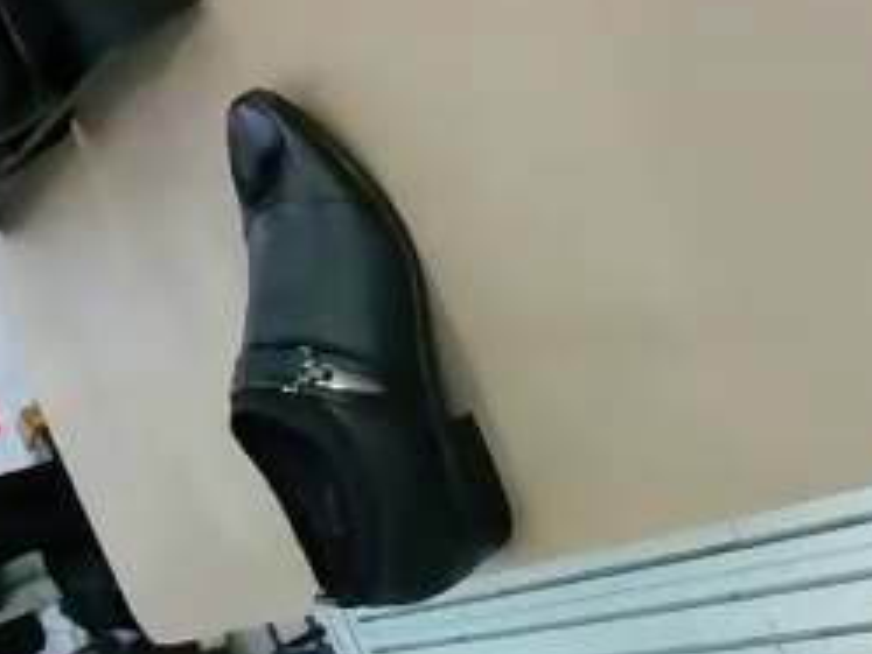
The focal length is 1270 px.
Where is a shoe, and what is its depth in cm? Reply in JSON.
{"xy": [390, 487], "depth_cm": 59.6}
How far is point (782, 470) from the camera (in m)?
0.489
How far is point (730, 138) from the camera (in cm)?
45.1
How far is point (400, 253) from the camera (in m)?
0.614
